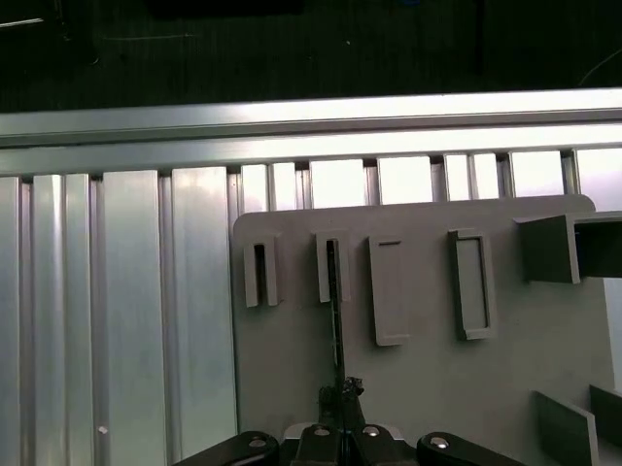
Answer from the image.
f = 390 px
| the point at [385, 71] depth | 41.5 inches. |
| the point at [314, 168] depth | 8.7 inches. |
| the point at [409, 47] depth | 41.8 inches. |
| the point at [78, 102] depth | 40.4 inches. |
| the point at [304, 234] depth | 8.4 inches. |
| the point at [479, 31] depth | 41.8 inches. |
